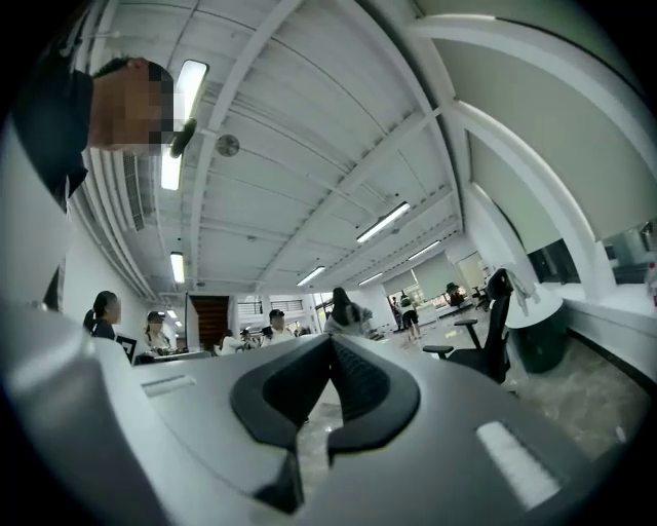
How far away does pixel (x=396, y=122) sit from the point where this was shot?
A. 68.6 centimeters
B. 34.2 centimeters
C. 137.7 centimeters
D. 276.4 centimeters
C.
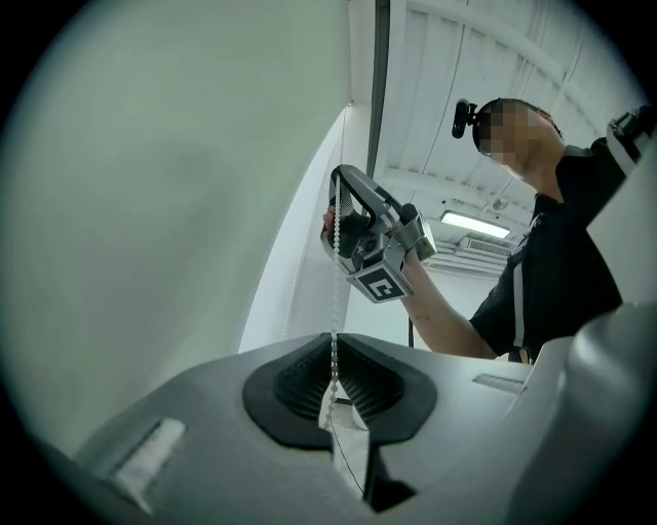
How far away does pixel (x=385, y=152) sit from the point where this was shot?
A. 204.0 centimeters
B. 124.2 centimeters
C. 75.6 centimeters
B.
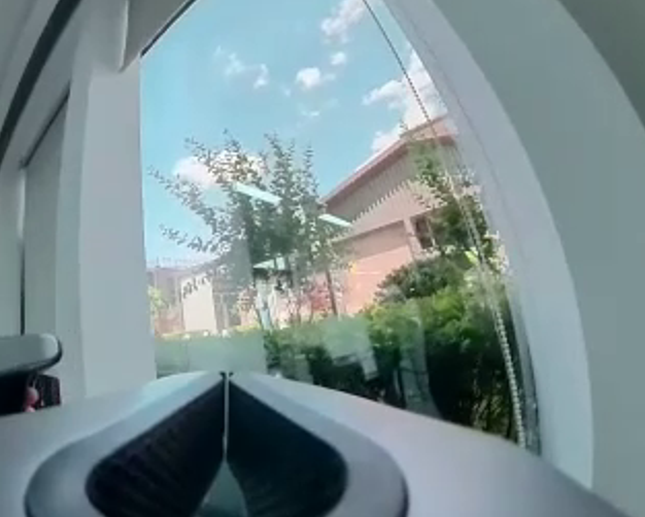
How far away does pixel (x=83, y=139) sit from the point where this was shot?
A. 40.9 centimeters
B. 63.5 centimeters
B.
